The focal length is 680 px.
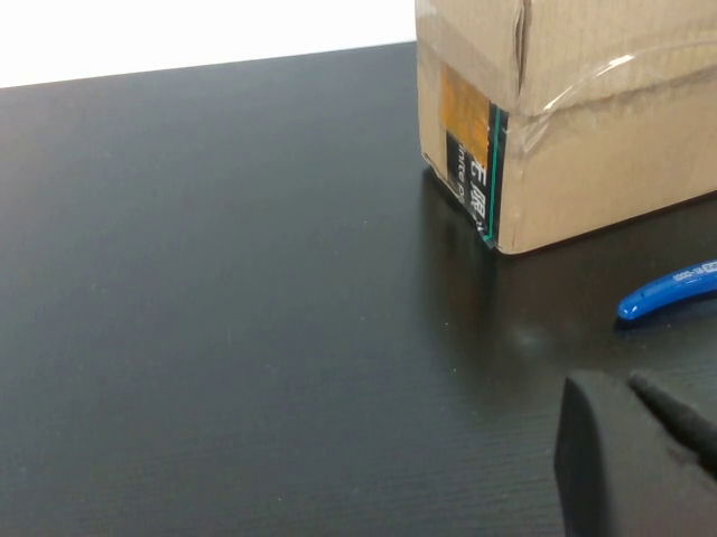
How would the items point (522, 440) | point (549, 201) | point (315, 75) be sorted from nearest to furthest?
point (522, 440) < point (549, 201) < point (315, 75)

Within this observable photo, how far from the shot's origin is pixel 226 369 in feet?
0.972

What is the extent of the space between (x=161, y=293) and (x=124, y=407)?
71 millimetres

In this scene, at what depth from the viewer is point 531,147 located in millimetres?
300

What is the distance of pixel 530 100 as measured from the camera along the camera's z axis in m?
0.282

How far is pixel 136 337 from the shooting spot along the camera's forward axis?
1.038 ft

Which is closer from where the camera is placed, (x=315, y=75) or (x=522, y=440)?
(x=522, y=440)

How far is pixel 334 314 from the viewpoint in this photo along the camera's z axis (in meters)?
0.317

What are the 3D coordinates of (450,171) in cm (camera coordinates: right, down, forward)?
(5.3, -6.1, 37.1)

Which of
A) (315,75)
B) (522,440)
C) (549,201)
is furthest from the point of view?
(315,75)

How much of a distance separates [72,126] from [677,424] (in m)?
0.478

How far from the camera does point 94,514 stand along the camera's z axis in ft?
0.818

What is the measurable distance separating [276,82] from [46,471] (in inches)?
13.40

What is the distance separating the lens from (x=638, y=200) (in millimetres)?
344

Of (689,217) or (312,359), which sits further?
(689,217)

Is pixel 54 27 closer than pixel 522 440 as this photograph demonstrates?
No

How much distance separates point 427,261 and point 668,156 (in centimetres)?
12.6

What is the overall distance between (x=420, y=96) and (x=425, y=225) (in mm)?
79

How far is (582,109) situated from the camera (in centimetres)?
29.5

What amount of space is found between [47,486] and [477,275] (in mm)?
206

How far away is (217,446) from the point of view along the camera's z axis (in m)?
0.267

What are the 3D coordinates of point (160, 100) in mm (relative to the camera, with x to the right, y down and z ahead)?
(-143, -136, 504)

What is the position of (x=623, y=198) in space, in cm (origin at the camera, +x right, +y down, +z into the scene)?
(13.3, -4.2, 33.9)
